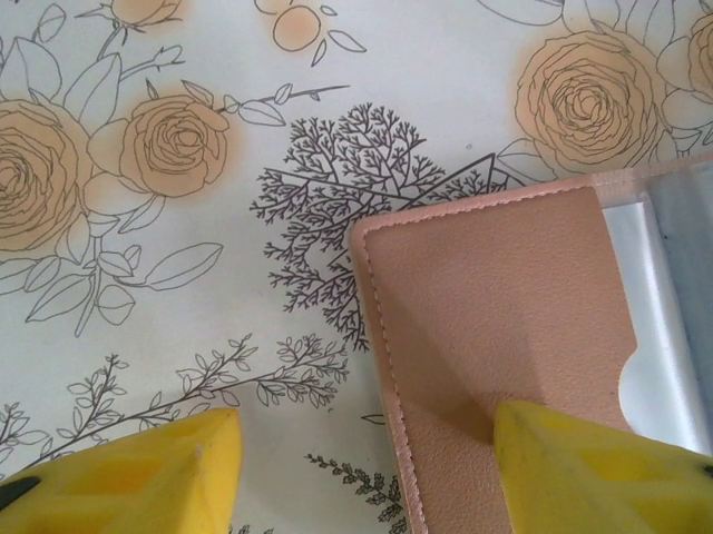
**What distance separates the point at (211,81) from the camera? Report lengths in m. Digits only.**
0.109

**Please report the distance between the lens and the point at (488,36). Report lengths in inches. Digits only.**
4.4

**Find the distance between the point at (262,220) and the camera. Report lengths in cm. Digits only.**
10.7

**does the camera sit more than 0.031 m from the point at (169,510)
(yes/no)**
Yes

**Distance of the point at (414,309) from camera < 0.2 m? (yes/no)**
Yes

